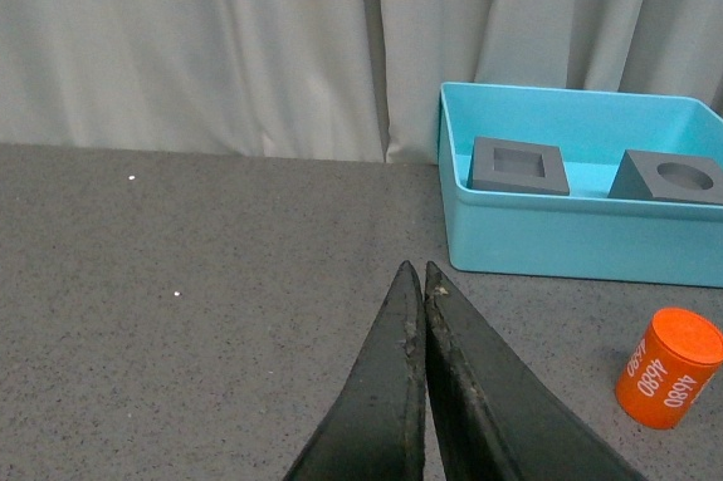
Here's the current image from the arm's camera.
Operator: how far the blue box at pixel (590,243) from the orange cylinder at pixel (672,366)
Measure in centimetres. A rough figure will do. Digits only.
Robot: 14
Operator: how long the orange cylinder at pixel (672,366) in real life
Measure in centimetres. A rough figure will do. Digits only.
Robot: 9
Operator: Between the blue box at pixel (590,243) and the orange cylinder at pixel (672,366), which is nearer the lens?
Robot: orange cylinder
